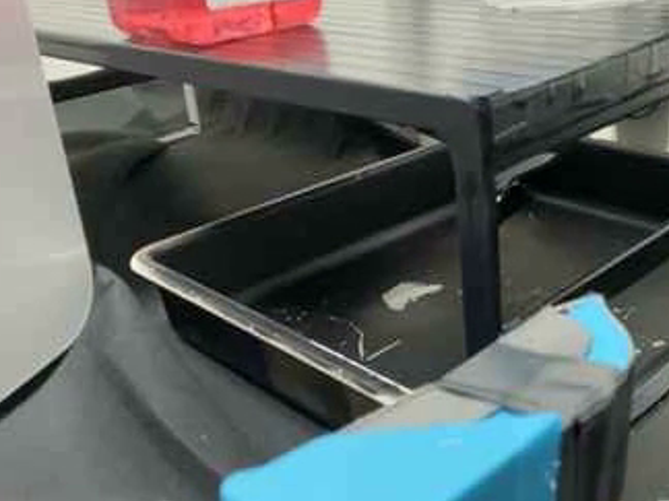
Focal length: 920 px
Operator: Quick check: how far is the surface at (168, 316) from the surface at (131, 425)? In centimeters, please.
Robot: 7.7 cm
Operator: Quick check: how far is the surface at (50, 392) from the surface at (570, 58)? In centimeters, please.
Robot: 27.9 cm
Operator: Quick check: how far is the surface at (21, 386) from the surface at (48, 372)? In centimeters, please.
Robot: 1.7 cm
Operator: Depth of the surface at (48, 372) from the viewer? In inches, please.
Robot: 18.0 in
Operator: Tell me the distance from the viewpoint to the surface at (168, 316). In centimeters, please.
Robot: 46.7 cm
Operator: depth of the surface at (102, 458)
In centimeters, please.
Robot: 39.0 cm
